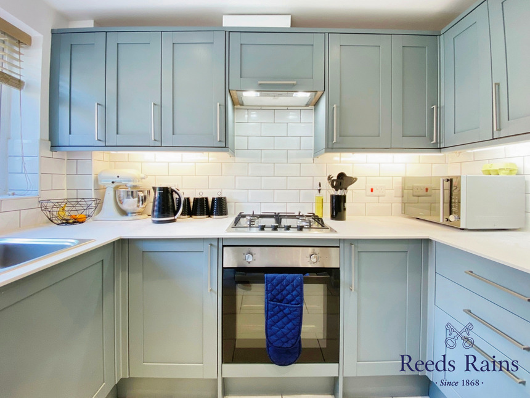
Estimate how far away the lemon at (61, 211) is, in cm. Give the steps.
Edge pixels: (63, 204), (63, 219)
True size ≈ 10.0 cm
Apparent size = 219 − 204 = 15 px
Focal length ≈ 250 px
Depth = focal length × true size / apparent size = 250 × 10.0 / 15 = 166.7 cm
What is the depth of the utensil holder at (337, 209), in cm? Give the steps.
Edge pixels: (338, 194), (337, 220)
True size ≈ 19.1 cm
Apparent size = √((338 − 337)² + (220 − 194)²) = 26 px
Depth = focal length × true size / apparent size = 250 × 19.1 / 26 = 183.7 cm
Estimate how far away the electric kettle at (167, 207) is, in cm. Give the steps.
Edge pixels: (167, 186), (167, 223)
True size ≈ 24.5 cm
Apparent size = 223 − 186 = 37 px
Depth = focal length × true size / apparent size = 250 × 24.5 / 37 = 165.5 cm
